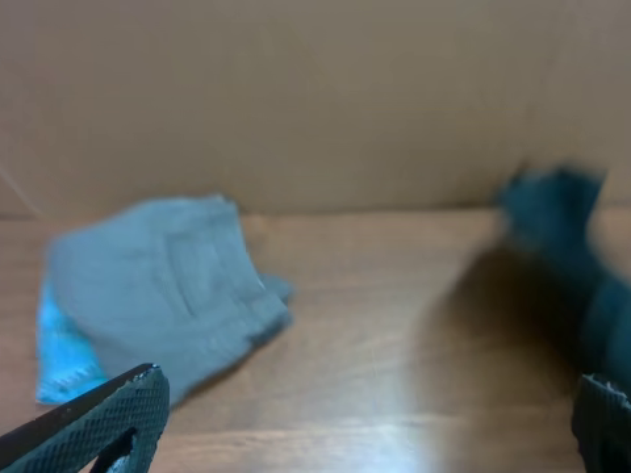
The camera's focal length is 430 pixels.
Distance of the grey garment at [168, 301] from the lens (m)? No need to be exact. Approx. 0.53 metres.
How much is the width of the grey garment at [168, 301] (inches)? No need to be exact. Approx. 9 inches.
